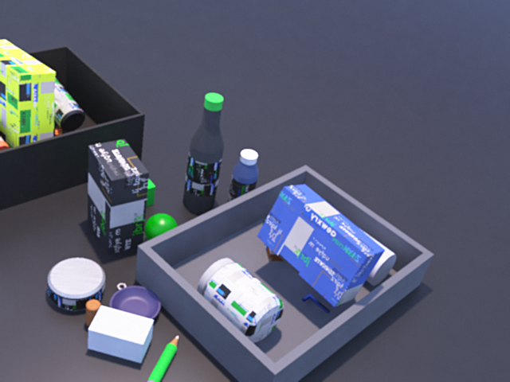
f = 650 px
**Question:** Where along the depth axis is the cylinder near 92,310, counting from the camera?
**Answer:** 94.1 centimeters

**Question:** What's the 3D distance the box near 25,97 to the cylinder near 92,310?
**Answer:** 40.9 centimeters

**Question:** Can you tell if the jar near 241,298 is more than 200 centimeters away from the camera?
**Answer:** no

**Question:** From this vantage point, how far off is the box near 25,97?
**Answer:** 111.5 centimeters

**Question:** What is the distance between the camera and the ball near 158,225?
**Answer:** 108.8 centimeters

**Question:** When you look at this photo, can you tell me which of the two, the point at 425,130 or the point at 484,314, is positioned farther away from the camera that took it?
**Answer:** the point at 425,130

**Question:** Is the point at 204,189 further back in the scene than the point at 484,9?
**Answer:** no

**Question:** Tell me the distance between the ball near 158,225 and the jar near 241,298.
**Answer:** 21.7 centimeters

